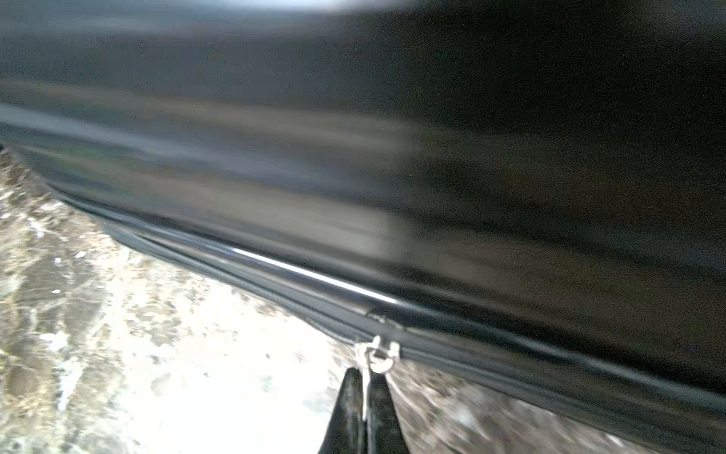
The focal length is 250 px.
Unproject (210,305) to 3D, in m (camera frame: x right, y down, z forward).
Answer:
(-0.123, 0.058, 0.211)

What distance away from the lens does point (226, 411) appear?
0.17 meters

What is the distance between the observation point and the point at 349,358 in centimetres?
17.6

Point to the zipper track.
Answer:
[511,364]

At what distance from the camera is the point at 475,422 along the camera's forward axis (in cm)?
15.1

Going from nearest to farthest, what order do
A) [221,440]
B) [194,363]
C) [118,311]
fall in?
[221,440], [194,363], [118,311]

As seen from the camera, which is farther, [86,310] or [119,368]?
[86,310]

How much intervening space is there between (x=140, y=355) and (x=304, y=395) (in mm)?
140

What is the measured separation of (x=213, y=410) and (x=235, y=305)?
67 mm

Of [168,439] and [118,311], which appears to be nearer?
[168,439]

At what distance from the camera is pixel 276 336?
7.53 inches

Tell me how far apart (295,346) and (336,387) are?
0.132 ft

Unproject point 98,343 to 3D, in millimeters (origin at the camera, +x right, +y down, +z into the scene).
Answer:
(-215, 87, 209)

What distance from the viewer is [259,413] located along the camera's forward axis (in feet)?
0.55

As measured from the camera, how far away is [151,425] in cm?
17.5

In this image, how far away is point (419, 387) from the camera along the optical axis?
0.16 metres

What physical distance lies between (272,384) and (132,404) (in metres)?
0.11

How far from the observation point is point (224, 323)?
0.20 m
